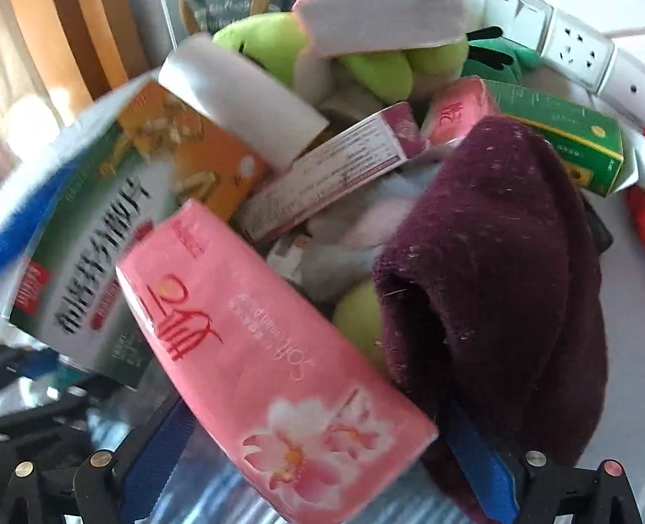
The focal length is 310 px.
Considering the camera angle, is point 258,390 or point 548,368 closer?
point 258,390

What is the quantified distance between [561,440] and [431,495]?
7.5cm

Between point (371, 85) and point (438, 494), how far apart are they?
24.6 cm

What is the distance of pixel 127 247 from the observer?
0.125m

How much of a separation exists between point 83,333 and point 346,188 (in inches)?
5.61

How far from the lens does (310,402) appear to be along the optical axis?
2.83 inches

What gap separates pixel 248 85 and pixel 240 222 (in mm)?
77

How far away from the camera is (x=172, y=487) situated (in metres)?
0.121

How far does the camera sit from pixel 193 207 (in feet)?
0.365

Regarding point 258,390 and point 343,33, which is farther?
point 343,33

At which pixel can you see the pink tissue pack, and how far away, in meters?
(274, 378), 0.076 meters

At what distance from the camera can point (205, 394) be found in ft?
0.245

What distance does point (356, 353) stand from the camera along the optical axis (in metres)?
0.082

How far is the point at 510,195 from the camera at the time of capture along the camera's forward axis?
0.079 meters

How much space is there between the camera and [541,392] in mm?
100

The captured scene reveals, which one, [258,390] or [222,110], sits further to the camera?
[222,110]

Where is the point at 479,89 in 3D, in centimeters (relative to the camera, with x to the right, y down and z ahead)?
(10.7, -12.4, 17.5)

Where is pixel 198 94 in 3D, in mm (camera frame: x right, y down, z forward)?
(-64, -92, 141)
